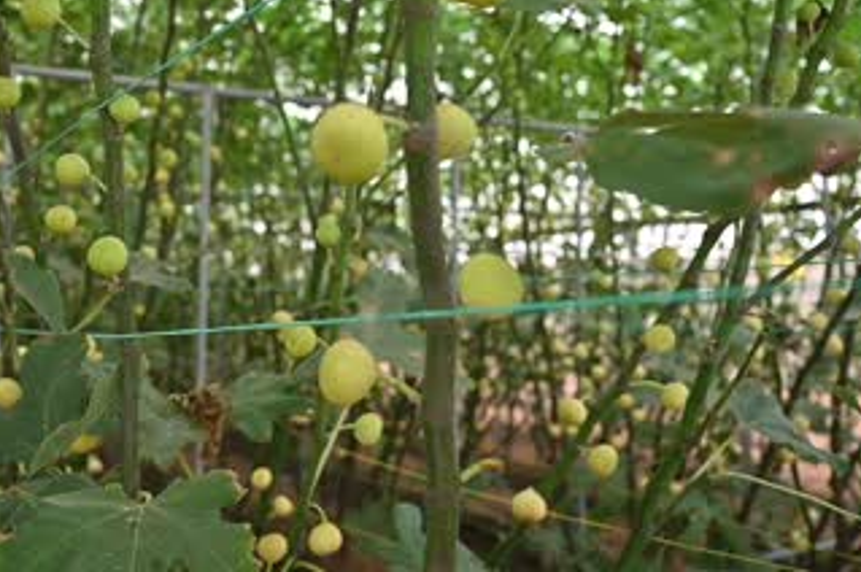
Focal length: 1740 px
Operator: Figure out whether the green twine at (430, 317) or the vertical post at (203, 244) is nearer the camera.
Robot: It looks like the green twine is nearer.
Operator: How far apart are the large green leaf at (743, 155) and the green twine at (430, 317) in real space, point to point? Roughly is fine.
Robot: ~9 inches
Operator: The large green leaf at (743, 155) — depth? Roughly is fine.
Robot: About 35 inches from the camera.
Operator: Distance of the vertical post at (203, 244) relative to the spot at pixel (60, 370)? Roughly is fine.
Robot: ~75 inches
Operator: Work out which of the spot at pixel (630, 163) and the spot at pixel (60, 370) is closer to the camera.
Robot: the spot at pixel (630, 163)
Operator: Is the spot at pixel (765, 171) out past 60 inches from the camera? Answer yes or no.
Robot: No.
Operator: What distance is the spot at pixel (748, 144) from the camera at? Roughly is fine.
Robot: Somewhere near 35 inches.
